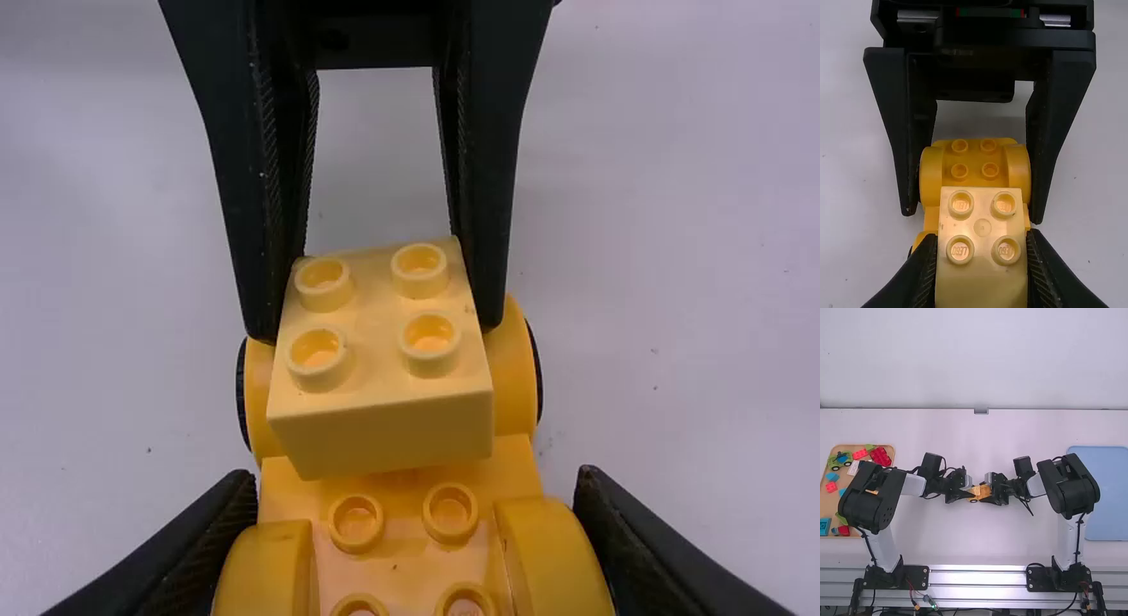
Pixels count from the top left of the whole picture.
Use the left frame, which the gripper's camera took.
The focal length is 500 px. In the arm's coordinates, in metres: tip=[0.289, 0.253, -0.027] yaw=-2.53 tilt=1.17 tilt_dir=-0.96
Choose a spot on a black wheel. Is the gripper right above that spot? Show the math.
Black wheel: at (538, 379)
Spot straight below the gripper: (415, 498)
Error right in the image ≈ 0.025 m
Error up in the image ≈ 0.022 m
Image right, in the arm's axes = (cos(yaw), sin(yaw)) = (cos(-2.53), sin(-2.53)) = (-0.819, -0.574)
Image up, in the arm's axes = (-sin(yaw), cos(yaw)) = (0.574, -0.819)
Move = error right × image right + error up × image up = 0.025 × (-0.819, -0.574) + 0.022 × (0.574, -0.819) = (-0.008, -0.032) m
New position = tip + move = (0.289, 0.253) + (-0.008, -0.032) = (0.281, 0.221) m
Length of the move = √((-0.008)² + (-0.032)²) = 0.033 m
Lined up (within 0.02 m)? 0.033 ≥ 0.02, so no
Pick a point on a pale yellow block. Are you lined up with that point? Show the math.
Pale yellow block: at (383, 439)
Spot straight below the gripper: (415, 498)
Error right in the image ≈ -0.005 m
Error up in the image ≈ 0.001 m
Image right, in the arm's axes = (cos(yaw), sin(yaw)) = (cos(-2.53), sin(-2.53)) = (-0.819, -0.574)
Image up, in the arm's axes = (-sin(yaw), cos(yaw)) = (0.574, -0.819)
Move = error right × image right + error up × image up = -0.005 × (-0.819, -0.574) + 0.001 × (0.574, -0.819) = (0.005, 0.002) m
New position = tip + move = (0.289, 0.253) + (0.005, 0.002) = (0.294, 0.255) m
Length of the move = √(0.005² + 0.002²) = 0.005 m
Lined up (within 0.02 m)? 0.005 < 0.02, so yes
